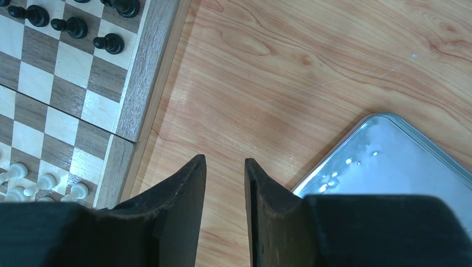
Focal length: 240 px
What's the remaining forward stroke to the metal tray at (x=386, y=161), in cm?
Depth-wise, along the approach, the metal tray at (x=386, y=161) lies in front of the fingers by 3.4 centimeters.
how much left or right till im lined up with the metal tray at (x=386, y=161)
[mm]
The lateral offset of the metal tray at (x=386, y=161) from the gripper fingertips is 142 millimeters right.
